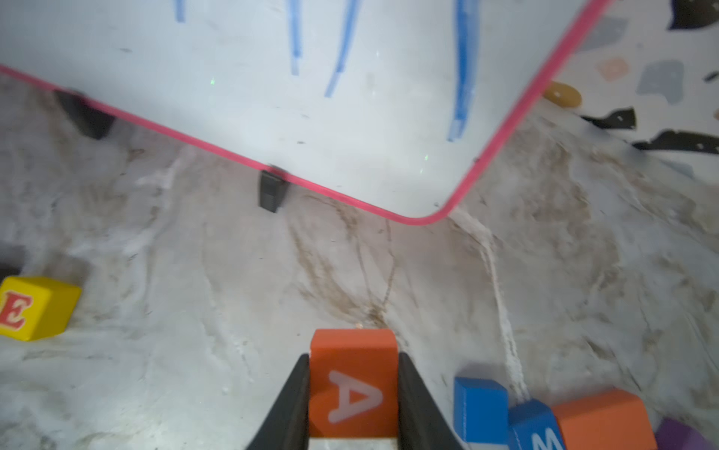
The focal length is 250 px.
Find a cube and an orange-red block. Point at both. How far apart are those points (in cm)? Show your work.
Cube: pixel (480, 396), depth ≈ 15.9 cm
Orange-red block: pixel (605, 420), depth ≈ 16.2 cm
Offset in the image plane ≈ 8.3 cm
Depth offset = 16.2 - 15.9 = 0.3 cm
Total distance = √(offset in the image plane² + depth offset²) = √(8.3² + 0.3²) = 8.3 cm
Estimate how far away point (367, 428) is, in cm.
8.2
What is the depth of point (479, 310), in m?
0.182
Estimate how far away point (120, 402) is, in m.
0.161
